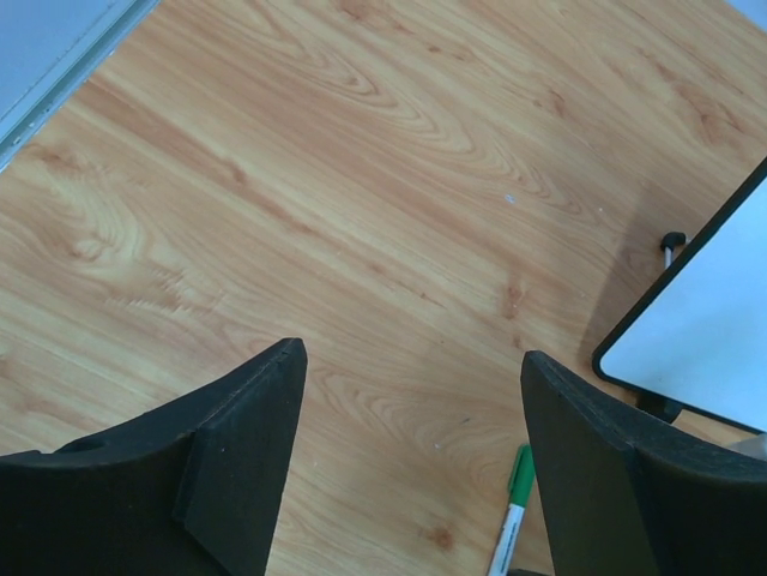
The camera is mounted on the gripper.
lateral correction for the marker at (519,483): Right 7.0 centimetres.
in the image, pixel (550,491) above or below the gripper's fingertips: Below.
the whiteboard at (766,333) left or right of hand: Right.
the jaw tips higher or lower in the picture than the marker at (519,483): Higher.
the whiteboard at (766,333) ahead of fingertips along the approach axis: 11.2 centimetres.
